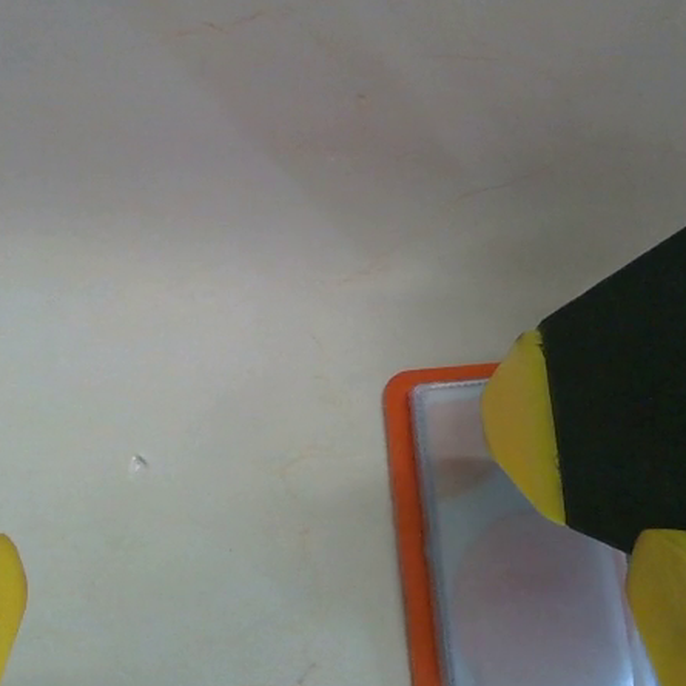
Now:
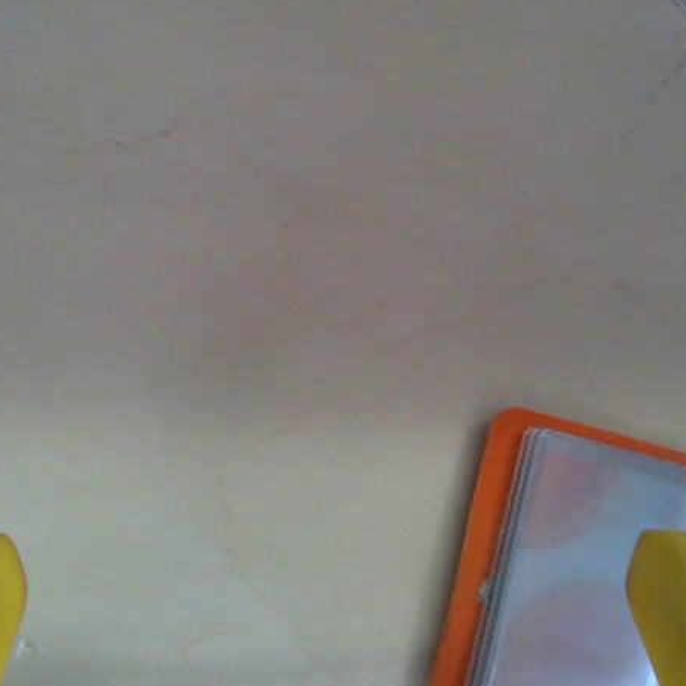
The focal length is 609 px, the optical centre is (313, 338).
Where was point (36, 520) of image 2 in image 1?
[145, 346]
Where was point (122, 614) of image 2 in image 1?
[224, 434]
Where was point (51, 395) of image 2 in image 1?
[158, 236]
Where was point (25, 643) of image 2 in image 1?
[135, 458]
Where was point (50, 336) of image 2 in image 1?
[156, 185]
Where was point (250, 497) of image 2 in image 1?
[339, 329]
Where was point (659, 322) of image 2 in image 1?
out of view
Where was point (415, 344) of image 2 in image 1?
[481, 197]
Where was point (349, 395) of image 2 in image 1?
[424, 241]
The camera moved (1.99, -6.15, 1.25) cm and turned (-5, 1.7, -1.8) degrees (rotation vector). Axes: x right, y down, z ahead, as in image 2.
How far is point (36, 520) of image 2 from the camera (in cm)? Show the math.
Same point in image 1: (145, 346)
Lens distortion: small
With the camera's turn undone = (145, 346) rotated by (5, -1.7, 1.8) degrees = (126, 287)
Parallax in y = 287 − 520 = -233 px
Pixels from centre = 287 − 338 = -51 px
Depth = (focal length × move down − pixels from centre × move ahead) ÷ parallax = (609 × (-6.15) − (-51) × 1.25) ÷ (-233) = (-3745.35 − (-63.75)) ÷ (-233) = -3681.6 ÷ (-233) = 15.8 cm
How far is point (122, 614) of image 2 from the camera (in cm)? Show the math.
Same point in image 1: (224, 434)
Lens distortion: small
With the camera's turn undone = (224, 434) rotated by (5, -1.7, 1.8) degrees = (204, 377)
Parallax in y = 377 − 614 = -237 px
Pixels from centre = 377 − 338 = 39 px
Depth = (focal length × move down − pixels from centre × move ahead) ÷ parallax = (609 × (-6.15) − 39 × 1.25) ÷ (-237) = (-3745.35 − 48.75) ÷ (-237) = -3794.1 ÷ (-237) = 16.0 cm
